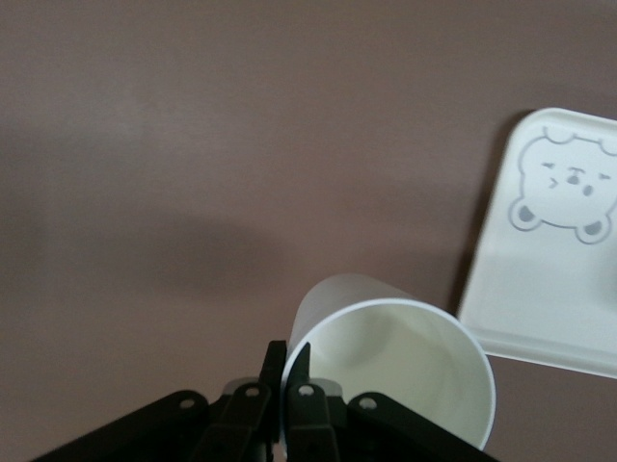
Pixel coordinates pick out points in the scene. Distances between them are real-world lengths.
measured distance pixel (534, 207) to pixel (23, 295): 0.47 meters
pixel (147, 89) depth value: 0.31 meters
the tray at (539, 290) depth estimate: 0.34 meters
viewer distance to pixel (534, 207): 0.32 meters
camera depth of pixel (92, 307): 0.35 meters
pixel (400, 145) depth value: 0.32 meters
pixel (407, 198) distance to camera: 0.33 meters
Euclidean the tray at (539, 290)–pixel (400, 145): 0.18 meters
